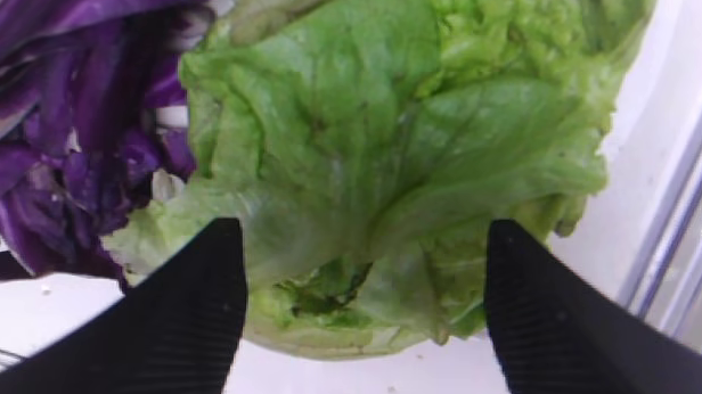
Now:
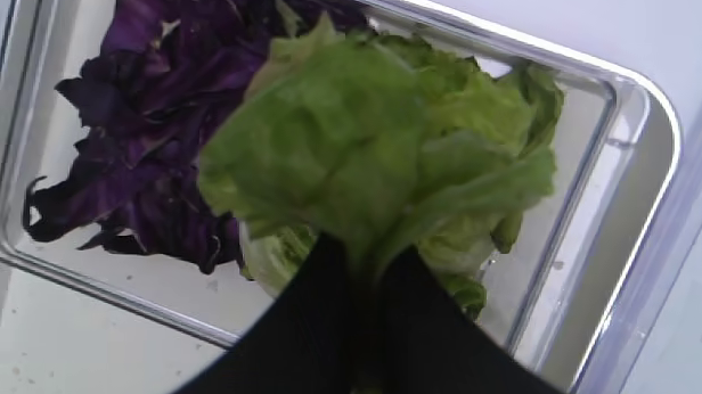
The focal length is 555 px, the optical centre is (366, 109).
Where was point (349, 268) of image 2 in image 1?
on the gripper
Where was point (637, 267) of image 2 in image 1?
out of view
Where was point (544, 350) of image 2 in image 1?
hidden
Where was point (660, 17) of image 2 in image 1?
out of view
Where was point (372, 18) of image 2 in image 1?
out of view
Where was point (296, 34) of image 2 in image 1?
out of view
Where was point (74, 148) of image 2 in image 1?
out of view
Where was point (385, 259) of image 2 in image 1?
on the gripper
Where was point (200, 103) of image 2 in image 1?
[46, 54]
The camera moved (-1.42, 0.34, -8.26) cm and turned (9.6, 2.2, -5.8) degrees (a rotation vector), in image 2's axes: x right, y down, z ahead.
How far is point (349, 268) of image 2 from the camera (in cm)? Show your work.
Same point in image 1: it moves with the camera, so can't triangulate
Depth ≈ 9.5 cm
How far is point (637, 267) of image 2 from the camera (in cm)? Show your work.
Same point in image 1: out of view, so can't triangulate
Depth ≈ 23.1 cm
